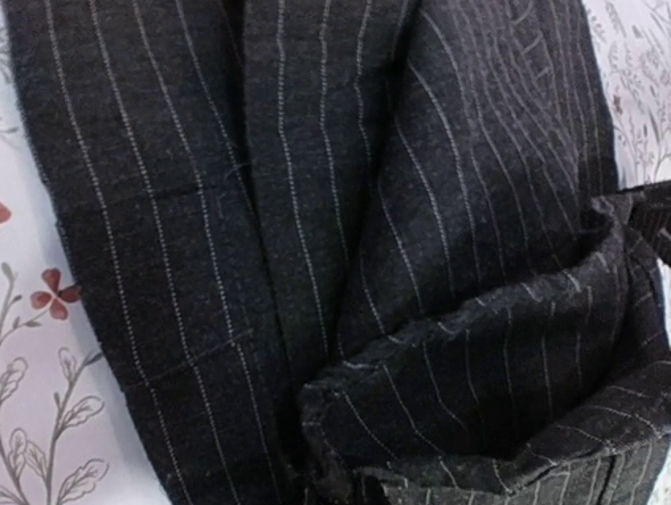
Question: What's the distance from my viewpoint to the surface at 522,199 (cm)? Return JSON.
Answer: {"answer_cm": 13.0}

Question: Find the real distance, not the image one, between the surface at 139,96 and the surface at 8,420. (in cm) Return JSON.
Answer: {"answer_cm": 8.5}

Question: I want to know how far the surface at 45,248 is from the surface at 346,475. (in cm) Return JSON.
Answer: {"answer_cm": 8.8}

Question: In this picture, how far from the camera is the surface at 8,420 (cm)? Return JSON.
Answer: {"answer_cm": 8.5}

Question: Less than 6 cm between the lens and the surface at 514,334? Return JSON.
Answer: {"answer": false}

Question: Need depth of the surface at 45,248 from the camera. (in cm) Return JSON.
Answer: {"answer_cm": 9.3}

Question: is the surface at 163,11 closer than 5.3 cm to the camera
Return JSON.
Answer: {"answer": false}

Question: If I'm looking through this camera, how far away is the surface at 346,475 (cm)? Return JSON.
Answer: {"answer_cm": 9.3}

